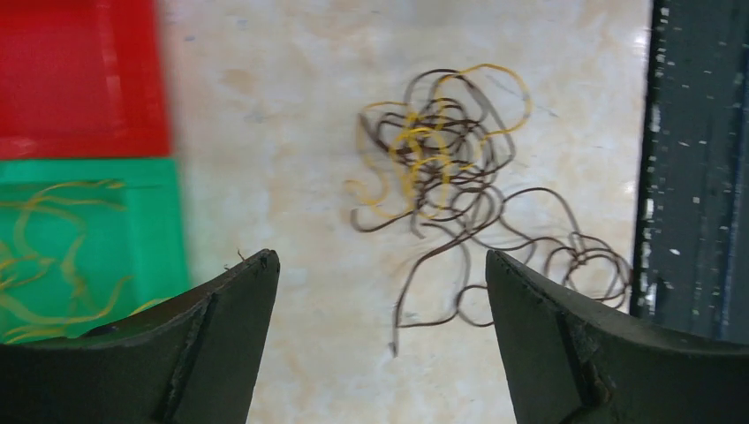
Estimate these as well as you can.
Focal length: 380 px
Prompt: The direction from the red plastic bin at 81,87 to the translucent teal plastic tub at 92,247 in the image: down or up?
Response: down

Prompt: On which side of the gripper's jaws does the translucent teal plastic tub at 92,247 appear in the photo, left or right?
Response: left

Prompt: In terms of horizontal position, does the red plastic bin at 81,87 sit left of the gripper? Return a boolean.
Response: true

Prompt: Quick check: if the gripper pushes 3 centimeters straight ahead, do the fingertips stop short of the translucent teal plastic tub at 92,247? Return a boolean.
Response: true

